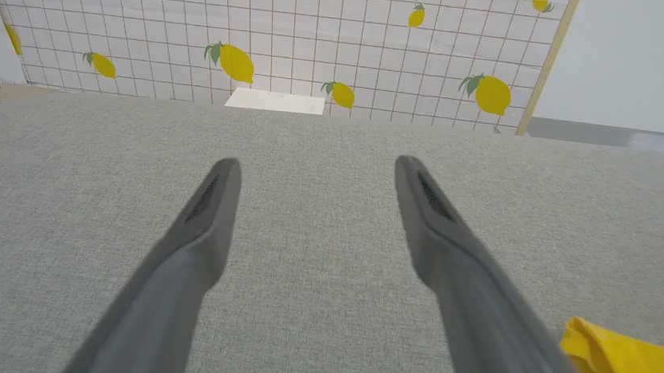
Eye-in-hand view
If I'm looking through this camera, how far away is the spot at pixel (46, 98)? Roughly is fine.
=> About 39 cm.
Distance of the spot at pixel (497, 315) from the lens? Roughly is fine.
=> About 7 cm.
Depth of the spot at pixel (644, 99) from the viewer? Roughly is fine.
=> About 103 cm.
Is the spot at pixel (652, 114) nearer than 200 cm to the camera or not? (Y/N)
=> Y.
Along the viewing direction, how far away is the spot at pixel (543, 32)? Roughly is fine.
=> About 78 cm.
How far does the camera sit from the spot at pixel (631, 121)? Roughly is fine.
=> About 107 cm.
